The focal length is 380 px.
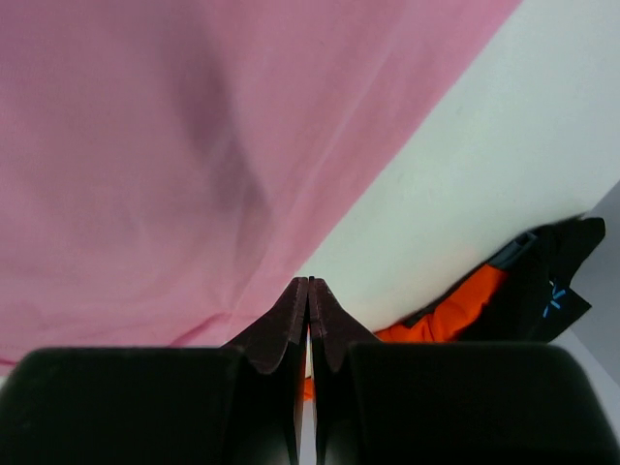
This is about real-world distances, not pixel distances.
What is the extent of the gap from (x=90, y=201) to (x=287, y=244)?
116 millimetres

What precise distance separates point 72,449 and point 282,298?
0.285 feet

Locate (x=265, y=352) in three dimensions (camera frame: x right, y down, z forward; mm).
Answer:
(-8, 24, 75)

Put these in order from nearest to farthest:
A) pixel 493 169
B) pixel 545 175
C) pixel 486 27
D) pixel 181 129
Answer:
pixel 181 129, pixel 486 27, pixel 493 169, pixel 545 175

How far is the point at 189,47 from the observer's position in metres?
0.122

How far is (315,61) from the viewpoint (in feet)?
0.476

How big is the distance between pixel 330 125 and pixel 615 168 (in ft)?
1.180

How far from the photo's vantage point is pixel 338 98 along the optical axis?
164mm

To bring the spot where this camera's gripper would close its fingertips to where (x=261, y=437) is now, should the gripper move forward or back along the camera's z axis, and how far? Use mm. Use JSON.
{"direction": "back", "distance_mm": 98}

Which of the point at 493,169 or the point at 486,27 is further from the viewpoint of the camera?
the point at 493,169

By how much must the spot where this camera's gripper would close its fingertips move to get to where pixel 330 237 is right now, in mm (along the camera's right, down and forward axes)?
(16, -16, 106)

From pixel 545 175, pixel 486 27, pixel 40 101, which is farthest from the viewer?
pixel 545 175

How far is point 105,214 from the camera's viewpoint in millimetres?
162

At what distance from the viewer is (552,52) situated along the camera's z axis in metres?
0.198

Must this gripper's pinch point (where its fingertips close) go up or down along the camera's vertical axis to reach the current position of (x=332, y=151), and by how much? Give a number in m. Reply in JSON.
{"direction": "up", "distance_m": 0.060}

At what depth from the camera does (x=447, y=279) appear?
43.7 cm

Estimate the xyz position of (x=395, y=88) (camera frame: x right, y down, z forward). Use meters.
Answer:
(0.041, -0.065, 0.173)

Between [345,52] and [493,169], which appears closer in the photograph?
[345,52]

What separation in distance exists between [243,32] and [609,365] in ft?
2.266

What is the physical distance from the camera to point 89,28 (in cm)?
10.6

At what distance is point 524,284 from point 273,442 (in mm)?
412

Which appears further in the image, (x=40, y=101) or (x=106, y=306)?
(x=106, y=306)

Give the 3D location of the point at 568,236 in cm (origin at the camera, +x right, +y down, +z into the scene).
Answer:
(28.9, 0.6, 41.8)

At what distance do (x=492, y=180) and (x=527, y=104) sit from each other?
0.073 m

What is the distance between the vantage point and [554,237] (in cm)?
41.2

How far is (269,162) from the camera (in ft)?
0.583

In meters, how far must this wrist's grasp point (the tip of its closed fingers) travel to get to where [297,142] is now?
0.067
